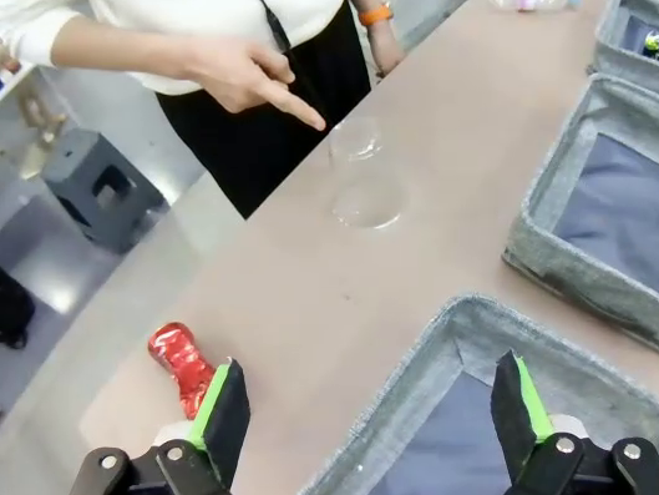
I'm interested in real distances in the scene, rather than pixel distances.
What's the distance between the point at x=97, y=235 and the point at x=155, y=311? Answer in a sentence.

A straight line from the point at x=97, y=235 to the point at x=155, y=311 would be 0.384 metres long.

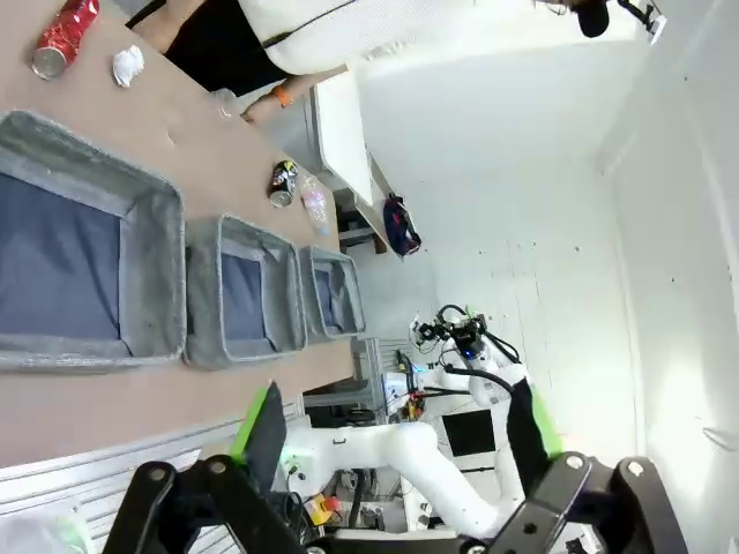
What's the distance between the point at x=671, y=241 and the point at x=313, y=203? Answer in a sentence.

A straight line from the point at x=671, y=241 to the point at x=313, y=203 would be 2.399 metres long.

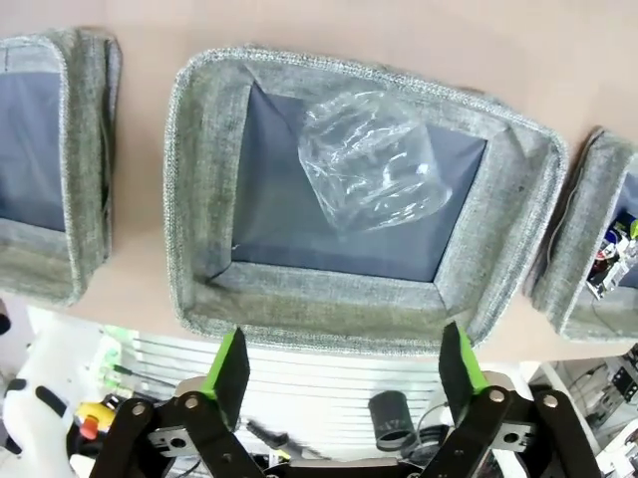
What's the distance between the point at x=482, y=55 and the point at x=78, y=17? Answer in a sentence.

A straight line from the point at x=482, y=55 to the point at x=78, y=17 would be 0.354 metres long.

